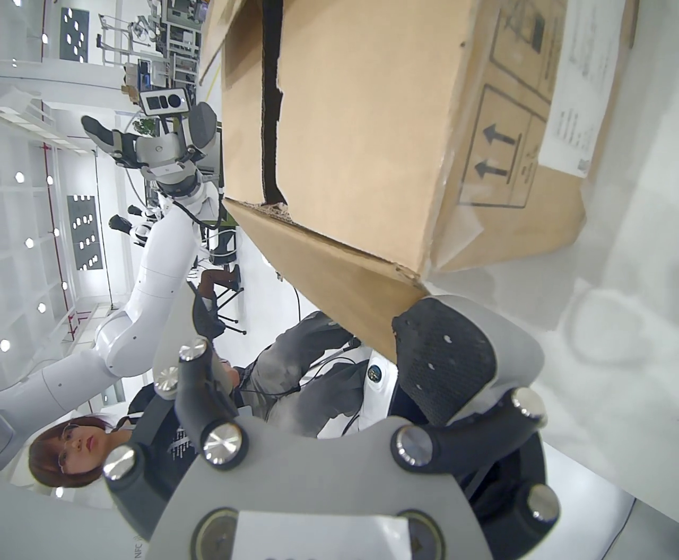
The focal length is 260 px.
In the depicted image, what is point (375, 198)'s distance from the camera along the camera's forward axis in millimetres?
88

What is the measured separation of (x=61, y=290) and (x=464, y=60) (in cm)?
772.2

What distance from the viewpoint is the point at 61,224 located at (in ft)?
16.388

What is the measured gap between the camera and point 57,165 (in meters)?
4.777

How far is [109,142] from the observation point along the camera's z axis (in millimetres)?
281

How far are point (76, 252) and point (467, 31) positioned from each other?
7507mm

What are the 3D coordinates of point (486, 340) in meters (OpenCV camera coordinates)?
(0.043, 0.019, 0.068)

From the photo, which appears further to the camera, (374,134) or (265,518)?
(374,134)

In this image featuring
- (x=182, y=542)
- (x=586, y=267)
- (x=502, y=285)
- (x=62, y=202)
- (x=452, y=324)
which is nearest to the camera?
(x=182, y=542)

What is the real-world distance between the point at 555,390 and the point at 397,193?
0.689ft

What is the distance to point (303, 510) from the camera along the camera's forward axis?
4.8 centimetres

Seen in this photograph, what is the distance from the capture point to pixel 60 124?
4.681 metres

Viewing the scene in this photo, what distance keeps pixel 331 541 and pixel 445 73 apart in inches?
4.18

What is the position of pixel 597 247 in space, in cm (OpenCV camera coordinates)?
(17.1, -1.6, 14.9)

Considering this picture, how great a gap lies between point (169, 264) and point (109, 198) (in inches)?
260.29

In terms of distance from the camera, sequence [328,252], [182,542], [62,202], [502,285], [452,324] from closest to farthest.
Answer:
[182,542] < [452,324] < [328,252] < [502,285] < [62,202]

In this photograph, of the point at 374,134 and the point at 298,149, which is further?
the point at 298,149

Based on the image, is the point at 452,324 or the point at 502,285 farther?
the point at 502,285

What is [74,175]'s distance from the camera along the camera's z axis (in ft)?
16.213

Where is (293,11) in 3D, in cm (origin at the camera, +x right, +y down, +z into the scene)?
(-1.8, -12.8, 11.5)

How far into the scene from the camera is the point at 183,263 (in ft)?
1.486

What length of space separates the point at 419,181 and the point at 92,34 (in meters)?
7.400

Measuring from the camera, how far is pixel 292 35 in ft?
0.391
